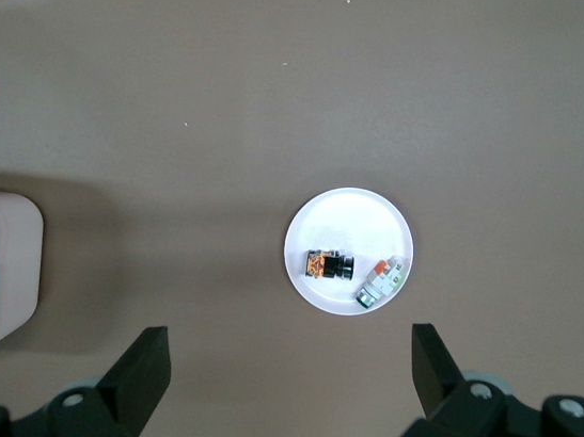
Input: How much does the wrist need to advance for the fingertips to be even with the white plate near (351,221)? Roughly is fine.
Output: 44 cm
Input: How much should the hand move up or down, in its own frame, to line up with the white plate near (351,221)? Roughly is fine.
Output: down 5 cm
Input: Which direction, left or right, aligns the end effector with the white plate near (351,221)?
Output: right
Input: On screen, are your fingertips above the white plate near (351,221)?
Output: no
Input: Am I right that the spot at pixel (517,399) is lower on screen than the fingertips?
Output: yes
